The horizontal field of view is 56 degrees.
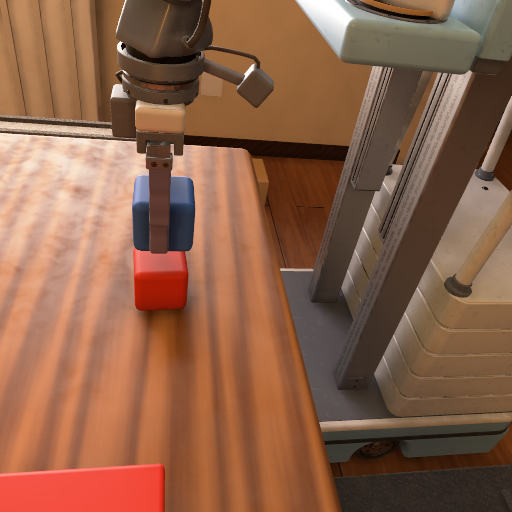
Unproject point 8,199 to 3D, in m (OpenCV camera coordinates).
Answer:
(-0.353, -0.081, 0.684)

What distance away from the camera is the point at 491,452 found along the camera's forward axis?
4.496 feet

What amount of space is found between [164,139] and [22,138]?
54.0 centimetres

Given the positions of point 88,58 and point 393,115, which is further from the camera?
point 88,58

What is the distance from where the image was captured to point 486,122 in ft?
2.446

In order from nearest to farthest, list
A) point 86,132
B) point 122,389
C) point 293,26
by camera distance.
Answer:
point 122,389, point 86,132, point 293,26

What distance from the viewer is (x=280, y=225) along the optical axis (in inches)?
81.48

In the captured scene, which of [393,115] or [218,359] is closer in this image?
[218,359]

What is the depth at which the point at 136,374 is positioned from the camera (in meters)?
0.494

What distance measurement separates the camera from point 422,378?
3.471 feet

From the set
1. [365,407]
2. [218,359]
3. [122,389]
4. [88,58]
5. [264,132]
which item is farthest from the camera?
[264,132]

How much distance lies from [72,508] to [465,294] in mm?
806

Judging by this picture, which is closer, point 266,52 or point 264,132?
point 266,52

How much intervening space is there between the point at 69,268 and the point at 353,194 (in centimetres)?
76.5

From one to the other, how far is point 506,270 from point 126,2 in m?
0.914

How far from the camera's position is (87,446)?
430 millimetres

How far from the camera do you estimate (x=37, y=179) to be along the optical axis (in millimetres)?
731

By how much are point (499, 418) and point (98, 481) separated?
117.3 cm

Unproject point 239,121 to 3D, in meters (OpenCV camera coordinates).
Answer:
(-0.082, -0.667, 2.380)

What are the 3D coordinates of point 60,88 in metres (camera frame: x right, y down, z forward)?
(-0.817, -0.700, 2.005)

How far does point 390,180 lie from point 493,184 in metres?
0.302

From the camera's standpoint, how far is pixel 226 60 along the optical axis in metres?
2.178

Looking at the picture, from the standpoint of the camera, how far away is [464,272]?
89.4 cm
